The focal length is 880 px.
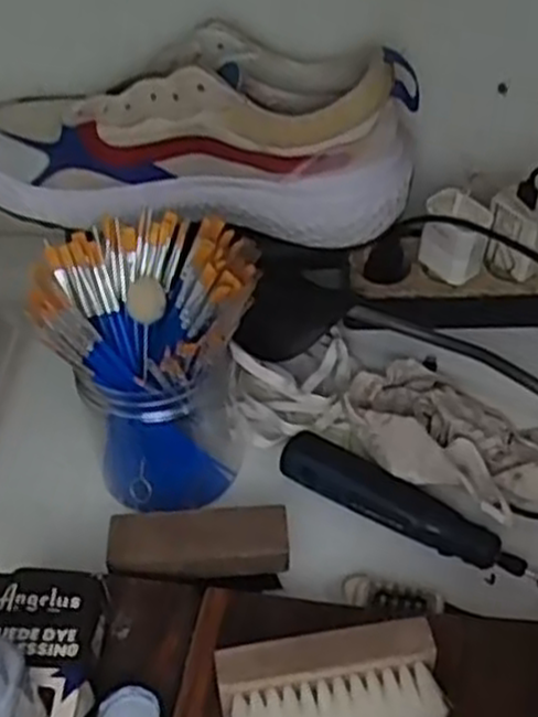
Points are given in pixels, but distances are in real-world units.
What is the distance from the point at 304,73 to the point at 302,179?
82 mm

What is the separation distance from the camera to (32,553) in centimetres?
52.9

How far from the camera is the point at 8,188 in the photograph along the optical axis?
588mm

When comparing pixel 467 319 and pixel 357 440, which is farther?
pixel 467 319

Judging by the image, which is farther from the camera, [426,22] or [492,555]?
[426,22]

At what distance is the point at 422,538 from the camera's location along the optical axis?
0.493m

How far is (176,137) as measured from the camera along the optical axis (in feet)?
1.794

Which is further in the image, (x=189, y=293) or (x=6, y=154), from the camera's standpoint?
(x=6, y=154)

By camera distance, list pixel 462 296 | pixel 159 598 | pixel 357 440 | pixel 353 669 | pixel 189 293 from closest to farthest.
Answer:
1. pixel 353 669
2. pixel 159 598
3. pixel 189 293
4. pixel 357 440
5. pixel 462 296

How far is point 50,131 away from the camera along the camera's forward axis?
56.9 centimetres

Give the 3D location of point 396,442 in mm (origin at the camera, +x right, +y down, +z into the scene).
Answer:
(73, 49, 506)

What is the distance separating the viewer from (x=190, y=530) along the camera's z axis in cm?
46.5

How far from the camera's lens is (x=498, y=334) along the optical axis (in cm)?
63.7

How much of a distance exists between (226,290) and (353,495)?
0.470 ft

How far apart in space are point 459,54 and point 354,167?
0.438 feet

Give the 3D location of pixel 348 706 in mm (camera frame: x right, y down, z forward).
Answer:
(34, 147, 365)

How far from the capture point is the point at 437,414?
1.770 feet

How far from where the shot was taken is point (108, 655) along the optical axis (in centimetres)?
40.9

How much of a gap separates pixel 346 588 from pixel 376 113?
11.08 inches

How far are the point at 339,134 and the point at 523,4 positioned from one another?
12.7 cm

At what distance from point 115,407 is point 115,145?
0.181 metres

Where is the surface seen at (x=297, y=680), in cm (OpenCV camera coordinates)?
(1.2, 13.7, 36.7)

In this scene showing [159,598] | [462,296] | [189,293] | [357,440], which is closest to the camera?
[159,598]
